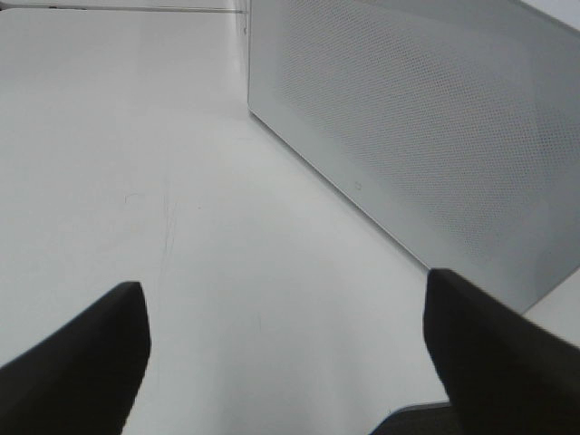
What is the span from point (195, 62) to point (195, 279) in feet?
1.100

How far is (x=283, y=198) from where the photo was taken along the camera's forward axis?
465 mm

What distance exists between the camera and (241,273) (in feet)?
1.327

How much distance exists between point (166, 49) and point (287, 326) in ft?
1.430

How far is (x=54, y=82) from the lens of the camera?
0.561 meters

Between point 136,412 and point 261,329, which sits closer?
point 136,412

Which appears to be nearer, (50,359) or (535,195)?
(50,359)

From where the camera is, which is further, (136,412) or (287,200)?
(287,200)

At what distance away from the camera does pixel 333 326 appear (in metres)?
0.379

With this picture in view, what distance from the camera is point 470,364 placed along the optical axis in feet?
0.319

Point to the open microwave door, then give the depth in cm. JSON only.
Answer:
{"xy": [435, 136], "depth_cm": 33.3}

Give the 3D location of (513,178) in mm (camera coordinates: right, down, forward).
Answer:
(148, -13, 296)

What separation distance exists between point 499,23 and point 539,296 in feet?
0.624

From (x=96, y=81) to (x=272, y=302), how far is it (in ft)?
1.231

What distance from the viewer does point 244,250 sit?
420 mm

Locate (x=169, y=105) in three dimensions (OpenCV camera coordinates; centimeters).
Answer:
(-14.6, -11.3, 54.8)

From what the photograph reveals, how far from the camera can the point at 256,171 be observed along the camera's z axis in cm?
48.8

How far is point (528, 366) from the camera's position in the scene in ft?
0.247
